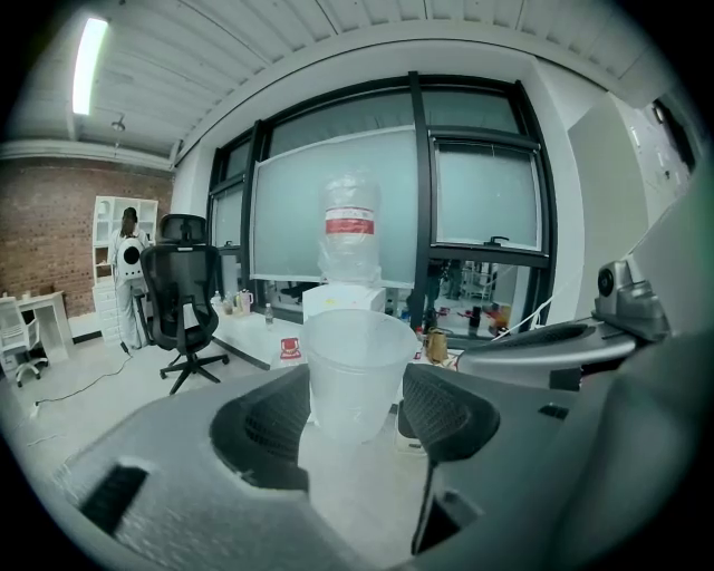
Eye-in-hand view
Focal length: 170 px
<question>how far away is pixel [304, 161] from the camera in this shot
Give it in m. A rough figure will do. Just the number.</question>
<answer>1.3</answer>
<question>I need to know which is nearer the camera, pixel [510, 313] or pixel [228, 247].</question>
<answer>pixel [510, 313]</answer>
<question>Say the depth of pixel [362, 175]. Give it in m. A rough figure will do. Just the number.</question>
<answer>0.6</answer>
